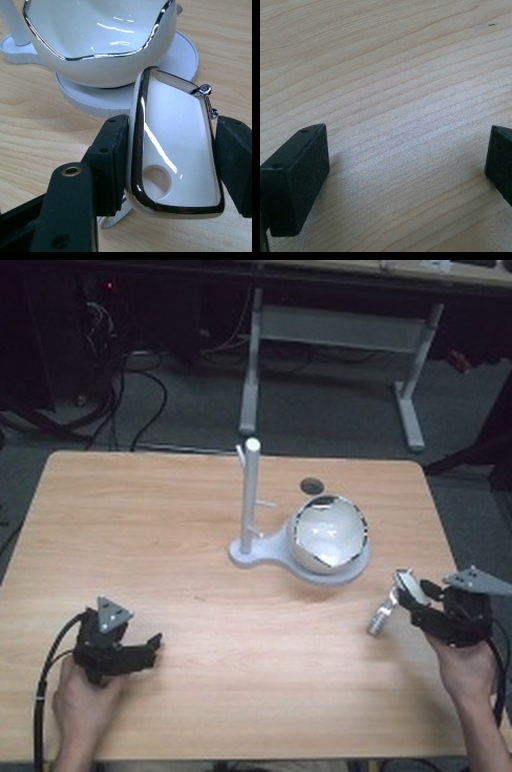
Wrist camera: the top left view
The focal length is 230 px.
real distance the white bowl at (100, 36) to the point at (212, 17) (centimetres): 19
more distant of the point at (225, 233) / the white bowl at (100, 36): white bowl at (100, 36)
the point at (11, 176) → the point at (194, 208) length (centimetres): 18
